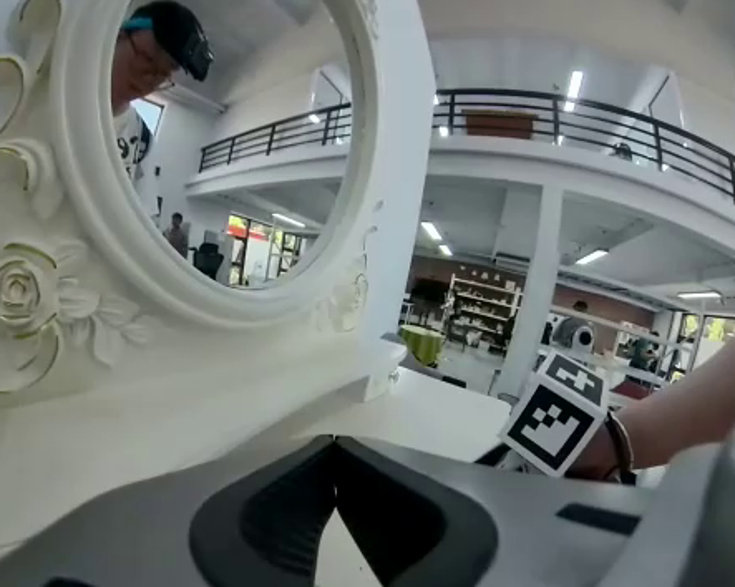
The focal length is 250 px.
Query: Checking: how far is point (253, 408) from my camera right now, in cm?
Result: 21
Query: Checking: how far is point (392, 327) from my camera right now, in cm?
Result: 107
Query: Checking: how far is point (233, 178) from my camera right now, in cm?
Result: 398
Query: Checking: how far is point (478, 143) from my camera right now, in cm?
Result: 254
Query: Checking: how far is point (324, 98) from my camera right now, in cm?
Result: 360
Query: Checking: how far is point (440, 163) from my camera right now, in cm?
Result: 281
Query: depth of point (251, 106)
Use cm.
Result: 391
